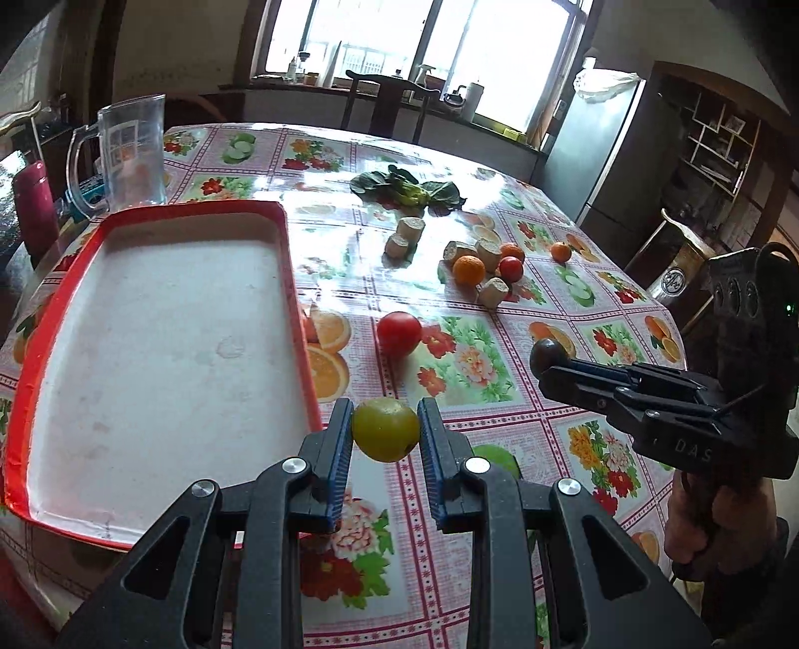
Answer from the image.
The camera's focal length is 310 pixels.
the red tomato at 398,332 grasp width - 3 centimeters
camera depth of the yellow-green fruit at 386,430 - 11 centimeters
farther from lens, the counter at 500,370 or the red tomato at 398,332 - the counter
